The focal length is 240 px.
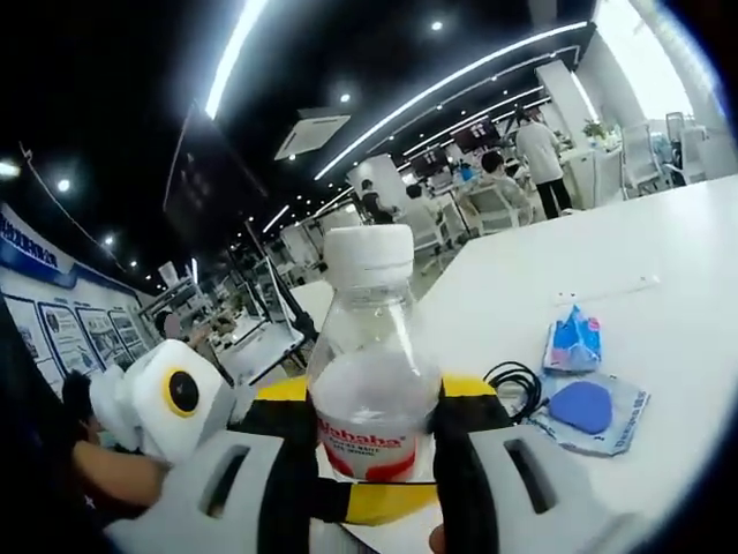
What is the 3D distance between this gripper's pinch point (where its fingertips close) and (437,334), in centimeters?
51.7

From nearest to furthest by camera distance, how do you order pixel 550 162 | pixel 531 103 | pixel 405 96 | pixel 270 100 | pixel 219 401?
pixel 219 401, pixel 550 162, pixel 270 100, pixel 405 96, pixel 531 103

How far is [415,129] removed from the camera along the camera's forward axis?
5.259 m

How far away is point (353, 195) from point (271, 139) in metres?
2.719

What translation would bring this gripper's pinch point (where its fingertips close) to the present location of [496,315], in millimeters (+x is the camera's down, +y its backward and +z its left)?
(52, -412, -291)

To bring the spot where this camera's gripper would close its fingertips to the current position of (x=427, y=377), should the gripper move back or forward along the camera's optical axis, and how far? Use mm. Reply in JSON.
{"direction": "back", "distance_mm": 46}

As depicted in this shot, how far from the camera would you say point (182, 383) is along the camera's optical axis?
88 millimetres

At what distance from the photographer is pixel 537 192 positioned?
224.8 centimetres

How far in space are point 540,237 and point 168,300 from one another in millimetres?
5100

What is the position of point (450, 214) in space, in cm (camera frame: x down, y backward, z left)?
(-93.5, -373.8, -124.1)

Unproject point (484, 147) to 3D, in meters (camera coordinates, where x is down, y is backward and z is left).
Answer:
(-1.629, -2.648, -1.453)

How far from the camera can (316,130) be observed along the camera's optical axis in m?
2.883

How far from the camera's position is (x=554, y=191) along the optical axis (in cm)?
204.6

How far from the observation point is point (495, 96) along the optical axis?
418.8 cm

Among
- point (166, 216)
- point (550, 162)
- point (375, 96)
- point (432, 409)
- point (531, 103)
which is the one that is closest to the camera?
point (432, 409)

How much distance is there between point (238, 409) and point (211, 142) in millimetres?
607

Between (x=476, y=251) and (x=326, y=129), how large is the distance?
119.15 inches

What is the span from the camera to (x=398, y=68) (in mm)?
2571

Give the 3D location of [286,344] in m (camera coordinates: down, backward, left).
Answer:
(0.212, -0.659, 0.254)

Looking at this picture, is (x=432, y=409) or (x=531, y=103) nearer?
(x=432, y=409)

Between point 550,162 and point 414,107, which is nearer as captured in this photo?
point 550,162

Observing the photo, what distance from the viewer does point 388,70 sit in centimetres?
255.9

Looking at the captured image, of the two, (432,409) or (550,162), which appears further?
(550,162)

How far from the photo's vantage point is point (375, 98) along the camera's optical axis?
10.650ft

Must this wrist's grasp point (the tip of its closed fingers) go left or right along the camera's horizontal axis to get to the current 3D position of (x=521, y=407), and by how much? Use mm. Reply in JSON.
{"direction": "right", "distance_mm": 208}

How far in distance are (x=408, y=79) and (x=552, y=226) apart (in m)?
3.585

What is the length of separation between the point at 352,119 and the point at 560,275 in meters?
4.198
